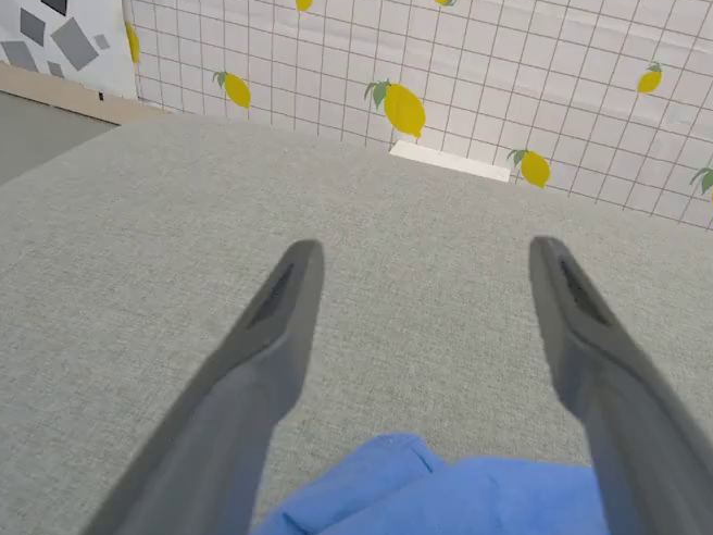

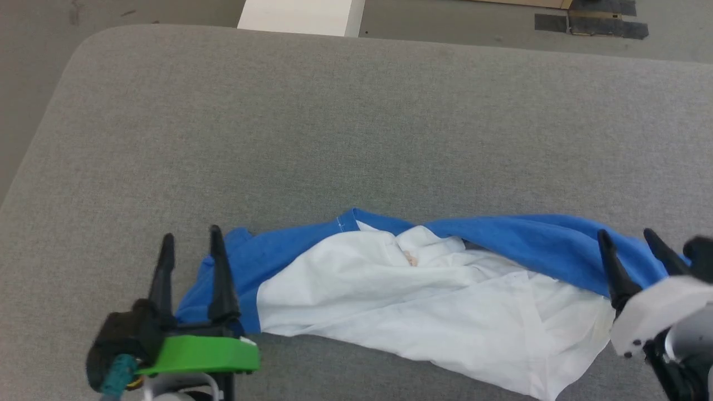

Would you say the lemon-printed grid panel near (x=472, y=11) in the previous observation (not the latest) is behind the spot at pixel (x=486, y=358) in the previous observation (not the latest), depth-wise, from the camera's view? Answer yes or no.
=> yes
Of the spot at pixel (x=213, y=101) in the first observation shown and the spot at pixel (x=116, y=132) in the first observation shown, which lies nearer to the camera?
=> spot at pixel (x=116, y=132) in the first observation shown
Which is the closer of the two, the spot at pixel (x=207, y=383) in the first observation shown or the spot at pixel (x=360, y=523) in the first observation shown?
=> spot at pixel (x=207, y=383) in the first observation shown
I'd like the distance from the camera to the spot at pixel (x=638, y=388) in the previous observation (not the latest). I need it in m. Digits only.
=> 0.069
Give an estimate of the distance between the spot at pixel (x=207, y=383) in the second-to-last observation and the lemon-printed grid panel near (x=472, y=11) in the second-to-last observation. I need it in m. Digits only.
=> 0.855
